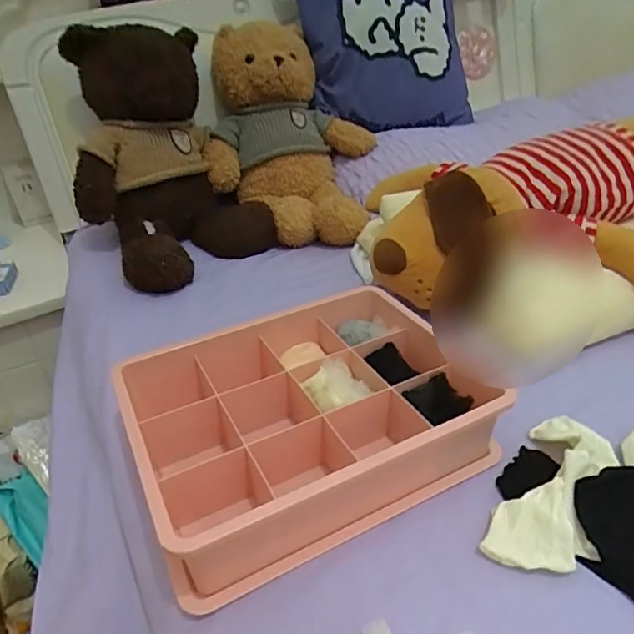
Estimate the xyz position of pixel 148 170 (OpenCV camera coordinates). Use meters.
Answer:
(-0.255, -0.221, 0.762)

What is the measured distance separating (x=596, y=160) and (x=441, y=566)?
52.9cm

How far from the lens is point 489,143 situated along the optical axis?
3.216 ft

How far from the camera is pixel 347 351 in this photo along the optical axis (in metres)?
0.496

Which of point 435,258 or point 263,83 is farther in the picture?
point 263,83

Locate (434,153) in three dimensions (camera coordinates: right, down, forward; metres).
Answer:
(0.215, -0.301, 0.925)

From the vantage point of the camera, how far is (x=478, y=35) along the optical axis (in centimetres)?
120.5

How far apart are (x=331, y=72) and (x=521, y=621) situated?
905mm

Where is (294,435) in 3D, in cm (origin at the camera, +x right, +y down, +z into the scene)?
(-1.9, 9.8, 41.8)

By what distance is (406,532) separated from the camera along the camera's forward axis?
392mm

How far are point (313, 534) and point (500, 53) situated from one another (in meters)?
1.307

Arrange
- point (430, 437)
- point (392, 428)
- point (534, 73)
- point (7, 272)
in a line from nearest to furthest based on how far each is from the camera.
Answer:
point (430, 437)
point (392, 428)
point (7, 272)
point (534, 73)

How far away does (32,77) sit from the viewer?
2.735ft

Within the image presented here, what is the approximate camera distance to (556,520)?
0.373 meters

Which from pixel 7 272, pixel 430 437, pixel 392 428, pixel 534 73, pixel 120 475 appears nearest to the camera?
pixel 430 437

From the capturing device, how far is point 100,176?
75.6cm

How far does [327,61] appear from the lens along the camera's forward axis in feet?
3.099

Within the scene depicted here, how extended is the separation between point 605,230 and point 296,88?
55.6cm

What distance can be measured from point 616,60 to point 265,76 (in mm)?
1217

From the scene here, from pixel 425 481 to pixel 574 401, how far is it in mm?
193

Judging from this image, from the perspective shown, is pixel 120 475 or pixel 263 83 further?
pixel 263 83

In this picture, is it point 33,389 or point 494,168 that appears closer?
point 494,168

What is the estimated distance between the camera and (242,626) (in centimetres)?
34.4
